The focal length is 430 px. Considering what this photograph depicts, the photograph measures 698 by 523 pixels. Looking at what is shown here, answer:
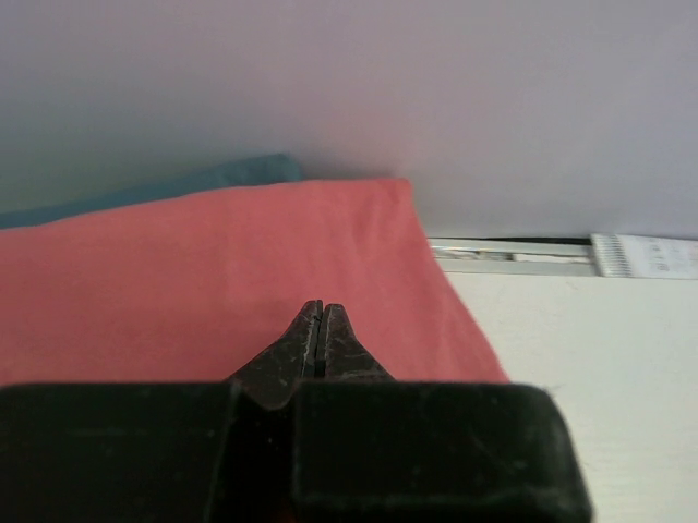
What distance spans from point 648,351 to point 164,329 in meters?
0.309

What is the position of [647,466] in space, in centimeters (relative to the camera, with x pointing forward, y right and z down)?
(24.8, 18.0, 11.8)

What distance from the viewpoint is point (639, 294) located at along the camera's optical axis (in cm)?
31.8

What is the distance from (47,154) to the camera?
22.8cm

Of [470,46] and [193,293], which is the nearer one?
[193,293]

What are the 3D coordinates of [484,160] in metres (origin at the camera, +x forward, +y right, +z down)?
(0.270, 0.091, -0.066)

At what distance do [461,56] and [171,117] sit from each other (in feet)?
0.482

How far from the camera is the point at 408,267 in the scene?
0.231 meters

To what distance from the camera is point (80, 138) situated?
22.2 centimetres

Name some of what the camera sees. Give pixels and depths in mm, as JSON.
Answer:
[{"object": "red shirt", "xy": [219, 274], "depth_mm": 181}, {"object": "red cloth", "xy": [316, 251], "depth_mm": 204}]

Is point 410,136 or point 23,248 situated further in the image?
point 410,136

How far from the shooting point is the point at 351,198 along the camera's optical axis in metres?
0.237

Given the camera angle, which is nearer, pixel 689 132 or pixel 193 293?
pixel 193 293

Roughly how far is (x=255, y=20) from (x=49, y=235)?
0.124 meters

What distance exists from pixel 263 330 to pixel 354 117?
127 mm

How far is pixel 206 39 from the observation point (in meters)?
0.185

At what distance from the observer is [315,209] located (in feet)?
0.712

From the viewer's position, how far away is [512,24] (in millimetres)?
192
